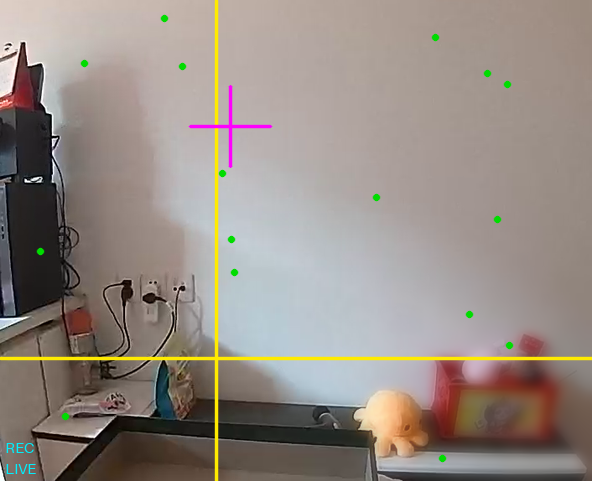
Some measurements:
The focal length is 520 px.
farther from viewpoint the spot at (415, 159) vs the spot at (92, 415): The spot at (415, 159)
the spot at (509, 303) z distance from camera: 1.48 m
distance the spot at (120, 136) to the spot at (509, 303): 1.30 m
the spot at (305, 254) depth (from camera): 1.52 m
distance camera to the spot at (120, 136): 1.55 m
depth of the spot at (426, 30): 1.48 m
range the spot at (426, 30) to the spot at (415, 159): 0.42 m
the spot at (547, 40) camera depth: 1.44 m
